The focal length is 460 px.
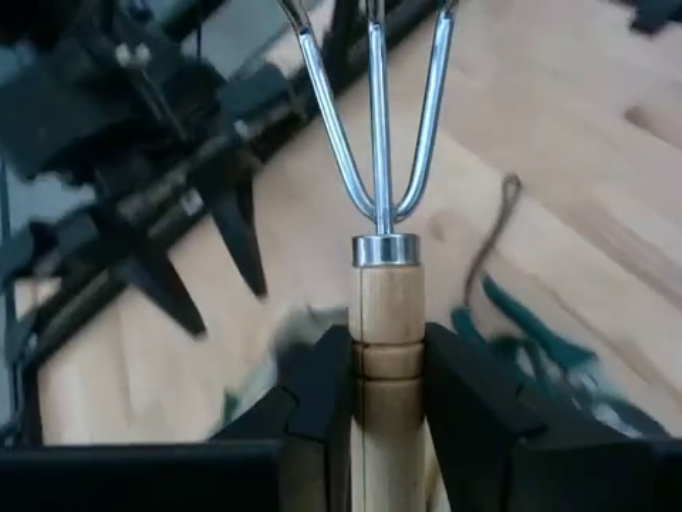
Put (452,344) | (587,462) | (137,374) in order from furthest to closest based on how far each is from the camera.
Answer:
(137,374)
(452,344)
(587,462)

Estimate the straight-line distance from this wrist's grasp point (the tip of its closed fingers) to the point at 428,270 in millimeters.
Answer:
275

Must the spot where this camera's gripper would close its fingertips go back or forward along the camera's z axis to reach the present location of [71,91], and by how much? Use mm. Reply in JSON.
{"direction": "forward", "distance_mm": 72}

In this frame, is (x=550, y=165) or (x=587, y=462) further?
(x=550, y=165)

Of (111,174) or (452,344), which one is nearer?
(452,344)

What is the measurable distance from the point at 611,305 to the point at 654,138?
13.4 cm

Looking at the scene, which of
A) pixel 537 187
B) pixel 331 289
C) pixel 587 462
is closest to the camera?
pixel 587 462

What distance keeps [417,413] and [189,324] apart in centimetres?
17.3

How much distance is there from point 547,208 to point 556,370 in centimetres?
12.5

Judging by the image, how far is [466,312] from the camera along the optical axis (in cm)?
34.5

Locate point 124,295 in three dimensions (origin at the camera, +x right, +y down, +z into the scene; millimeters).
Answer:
(-255, 46, 538)

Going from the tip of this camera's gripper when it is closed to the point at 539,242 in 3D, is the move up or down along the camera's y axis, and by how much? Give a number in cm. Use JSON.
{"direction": "up", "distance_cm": 3.0}

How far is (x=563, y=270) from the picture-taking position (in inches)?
12.90

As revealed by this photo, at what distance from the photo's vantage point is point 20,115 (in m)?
0.18

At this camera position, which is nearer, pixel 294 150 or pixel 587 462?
pixel 587 462

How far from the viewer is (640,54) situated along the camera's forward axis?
14.66 inches

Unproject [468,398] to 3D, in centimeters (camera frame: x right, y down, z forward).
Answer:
(2.0, 2.2, 7.2)

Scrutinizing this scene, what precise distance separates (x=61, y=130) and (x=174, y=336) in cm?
32.7

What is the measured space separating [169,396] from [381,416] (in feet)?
1.30

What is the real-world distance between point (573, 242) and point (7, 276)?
0.35m

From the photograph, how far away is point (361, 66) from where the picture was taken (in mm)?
518

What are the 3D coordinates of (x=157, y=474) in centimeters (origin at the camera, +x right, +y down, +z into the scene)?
(-1.4, 1.7, 3.5)

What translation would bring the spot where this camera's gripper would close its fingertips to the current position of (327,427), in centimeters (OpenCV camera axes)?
(-1.1, 0.3, -4.8)

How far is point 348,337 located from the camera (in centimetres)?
9.7

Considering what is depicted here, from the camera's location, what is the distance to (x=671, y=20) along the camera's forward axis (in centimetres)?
37.0

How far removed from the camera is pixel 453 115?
1.420ft

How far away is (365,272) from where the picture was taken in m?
0.10
